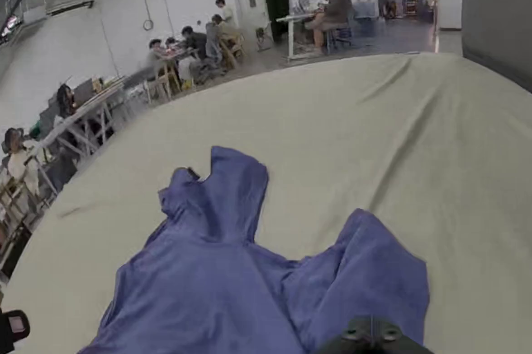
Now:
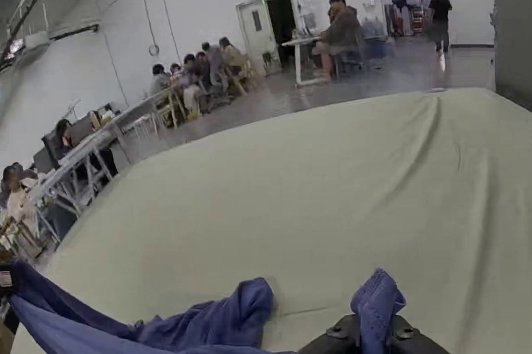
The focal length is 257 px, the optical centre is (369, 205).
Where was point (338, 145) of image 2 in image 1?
[329, 81]
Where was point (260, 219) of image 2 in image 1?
[272, 117]
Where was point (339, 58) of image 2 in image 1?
[331, 34]
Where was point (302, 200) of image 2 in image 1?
[303, 106]
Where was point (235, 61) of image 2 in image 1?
[229, 35]
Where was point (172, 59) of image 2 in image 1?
[167, 34]
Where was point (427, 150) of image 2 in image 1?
[394, 82]
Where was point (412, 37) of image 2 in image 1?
[404, 19]
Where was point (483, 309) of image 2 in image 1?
[419, 143]
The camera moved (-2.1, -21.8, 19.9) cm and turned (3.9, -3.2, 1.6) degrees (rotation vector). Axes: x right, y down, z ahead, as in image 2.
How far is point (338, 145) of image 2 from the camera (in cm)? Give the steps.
Match in image 1: (329, 81)
Lens distortion: too large to triangulate
Depth by eye ≈ 67.7 cm
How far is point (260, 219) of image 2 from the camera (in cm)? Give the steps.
Match in image 1: (272, 117)
Lens distortion: too large to triangulate
Depth by eye ≈ 47.6 cm
